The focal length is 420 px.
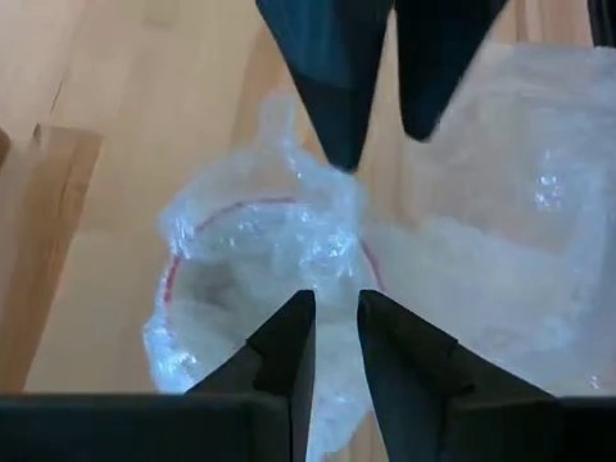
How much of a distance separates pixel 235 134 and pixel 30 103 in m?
0.15

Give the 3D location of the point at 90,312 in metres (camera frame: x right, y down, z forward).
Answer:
(-0.134, 0.050, 0.251)

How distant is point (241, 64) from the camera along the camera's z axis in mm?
325

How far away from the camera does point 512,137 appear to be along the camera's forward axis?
339 mm

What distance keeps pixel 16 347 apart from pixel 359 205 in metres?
0.23

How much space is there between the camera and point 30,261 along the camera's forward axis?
0.26m

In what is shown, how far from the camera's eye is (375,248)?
11.37 inches

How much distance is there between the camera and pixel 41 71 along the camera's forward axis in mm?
299

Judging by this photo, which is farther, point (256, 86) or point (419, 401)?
point (256, 86)

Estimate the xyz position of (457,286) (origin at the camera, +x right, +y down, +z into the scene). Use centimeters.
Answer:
(10.4, 3.9, 29.2)

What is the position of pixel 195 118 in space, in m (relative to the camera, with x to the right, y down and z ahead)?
(-0.083, -0.082, 0.304)

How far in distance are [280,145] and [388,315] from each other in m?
0.23

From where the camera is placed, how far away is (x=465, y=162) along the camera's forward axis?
326mm

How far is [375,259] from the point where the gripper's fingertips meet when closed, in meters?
0.18

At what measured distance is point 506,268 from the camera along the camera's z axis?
0.30 m

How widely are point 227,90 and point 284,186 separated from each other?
89 mm

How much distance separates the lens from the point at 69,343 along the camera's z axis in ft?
0.80

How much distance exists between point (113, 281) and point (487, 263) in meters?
0.26

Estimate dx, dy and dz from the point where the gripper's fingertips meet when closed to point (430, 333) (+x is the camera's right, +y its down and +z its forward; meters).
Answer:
(0.015, -0.001, -0.030)

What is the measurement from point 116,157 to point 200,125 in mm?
63

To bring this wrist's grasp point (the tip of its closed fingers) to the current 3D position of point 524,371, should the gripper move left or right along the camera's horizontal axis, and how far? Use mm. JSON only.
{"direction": "right", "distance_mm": 138}

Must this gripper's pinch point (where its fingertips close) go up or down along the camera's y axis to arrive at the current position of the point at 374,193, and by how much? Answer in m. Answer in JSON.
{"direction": "up", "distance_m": 0.048}

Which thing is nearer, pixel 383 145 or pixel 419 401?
pixel 419 401

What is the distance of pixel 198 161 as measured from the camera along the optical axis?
29.3 cm
